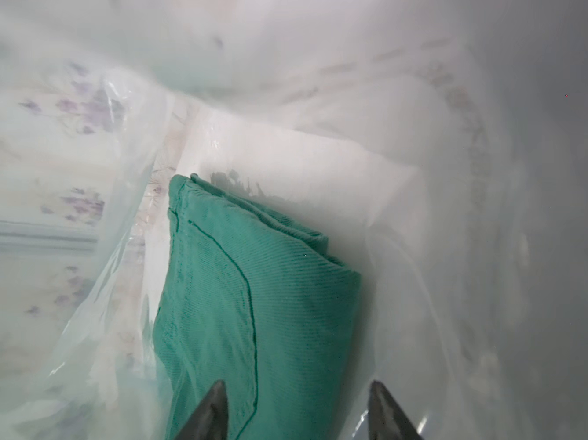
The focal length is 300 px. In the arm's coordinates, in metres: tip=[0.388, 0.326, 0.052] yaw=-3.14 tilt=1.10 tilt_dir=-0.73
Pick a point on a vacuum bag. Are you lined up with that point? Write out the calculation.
Vacuum bag: at (460, 240)
Going straight down, the gripper lands at: (387, 374)
Error right in the image ≈ 0.033 m
Error up in the image ≈ 0.048 m
Image right, in the arm's axes = (cos(yaw), sin(yaw)) = (cos(-3.14), sin(-3.14)) = (-1.000, -0.002)
Image up, in the arm's axes = (-sin(yaw), cos(yaw)) = (0.002, -1.000)
Move = error right × image right + error up × image up = 0.033 × (-1.000, -0.002) + 0.048 × (0.002, -1.000) = (-0.033, -0.048) m
Target = tip + move = (0.388, 0.326) + (-0.033, -0.048) = (0.355, 0.278) m
Length of the move = √((-0.033)² + (-0.048)²) = 0.058 m
Lined up (within 0.02 m)? 0.058 ≥ 0.02, so no
